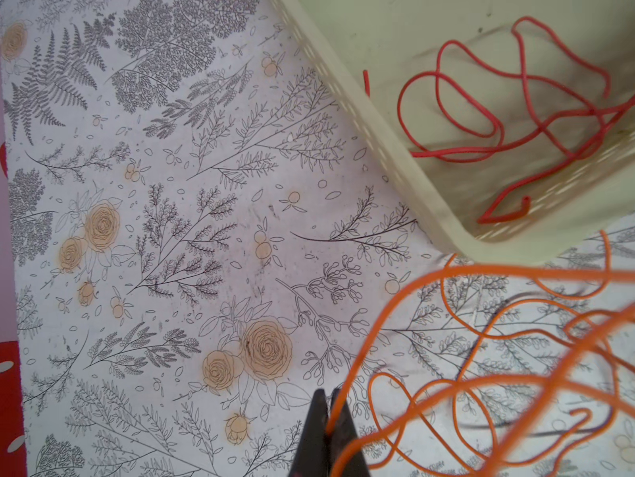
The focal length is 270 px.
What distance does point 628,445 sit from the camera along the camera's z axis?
0.125 metres

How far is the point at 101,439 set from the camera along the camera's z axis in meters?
0.217

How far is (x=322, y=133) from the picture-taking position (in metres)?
0.191

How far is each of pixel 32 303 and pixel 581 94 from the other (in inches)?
17.59

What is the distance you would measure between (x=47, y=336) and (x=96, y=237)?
96 mm

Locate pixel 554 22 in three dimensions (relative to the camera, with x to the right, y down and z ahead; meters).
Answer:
(0.140, -0.119, 0.156)

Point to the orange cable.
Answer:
(496, 274)

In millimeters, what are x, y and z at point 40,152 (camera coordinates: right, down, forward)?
(-270, -78, 276)

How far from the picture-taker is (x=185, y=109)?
231mm

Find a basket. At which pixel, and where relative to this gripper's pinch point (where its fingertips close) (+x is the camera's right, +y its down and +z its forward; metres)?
[405,165], offset (0.027, -0.078, -0.001)

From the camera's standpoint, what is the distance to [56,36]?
0.289m

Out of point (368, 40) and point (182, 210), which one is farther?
point (182, 210)

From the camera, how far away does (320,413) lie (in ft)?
0.253

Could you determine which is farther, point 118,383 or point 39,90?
point 39,90

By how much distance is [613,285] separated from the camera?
0.441 feet

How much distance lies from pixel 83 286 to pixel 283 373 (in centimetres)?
19.7

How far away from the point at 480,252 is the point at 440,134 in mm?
109

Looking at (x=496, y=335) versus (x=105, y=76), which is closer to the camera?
(x=496, y=335)

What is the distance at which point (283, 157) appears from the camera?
19.9 centimetres
